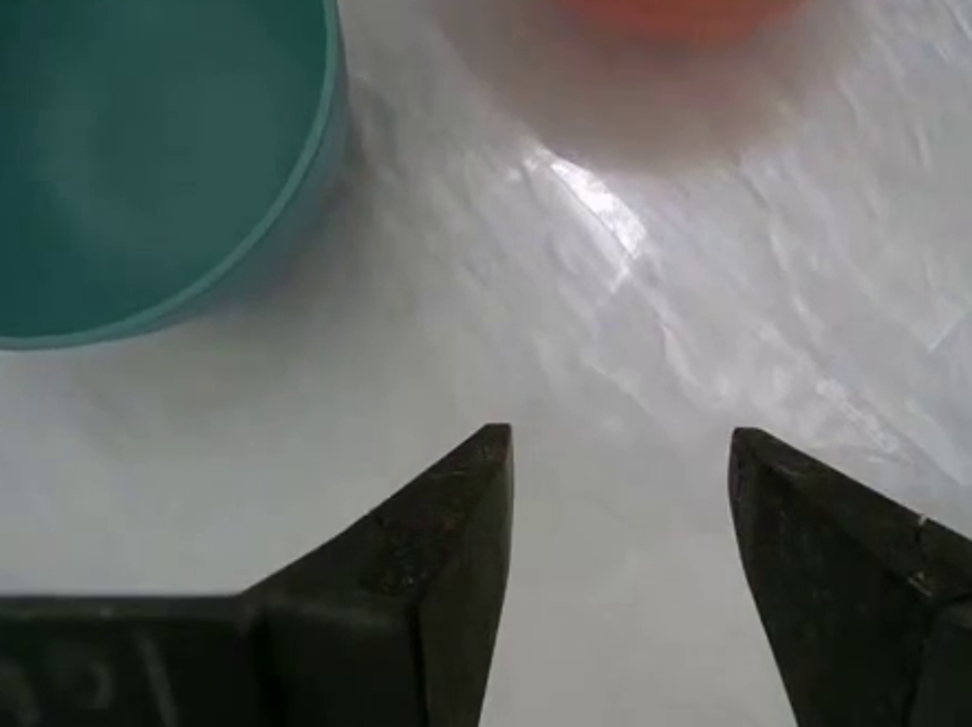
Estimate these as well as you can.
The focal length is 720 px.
Operator: How far does the hand need to go straight ahead to be even with the teal bowl at (65, 111)? Answer in millimetres.
Robot: 165 millimeters
Operator: How much should the hand move in the plane normal to the approach direction to point right at the teal bowl at (65, 111)? Answer in millimetres.
Robot: 185 millimeters to the left, then 42 millimeters up
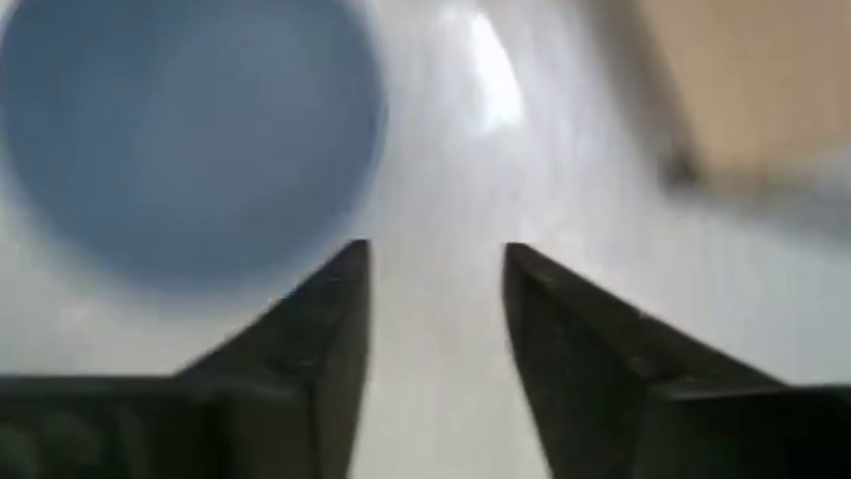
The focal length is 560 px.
Operator: How far does the hand need to go straight ahead to be even with the bowl at (188, 98)? Answer in millimetres.
Robot: 179 millimeters
